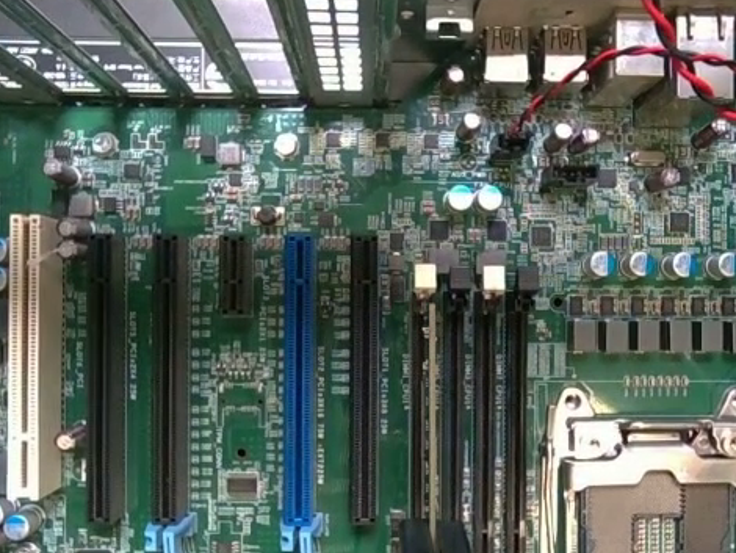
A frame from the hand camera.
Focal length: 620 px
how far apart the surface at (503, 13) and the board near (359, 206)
2.8 inches.
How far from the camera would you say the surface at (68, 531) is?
7.7 inches.
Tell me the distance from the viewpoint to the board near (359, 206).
8.0 inches.
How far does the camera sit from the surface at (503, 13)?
7.0 inches.
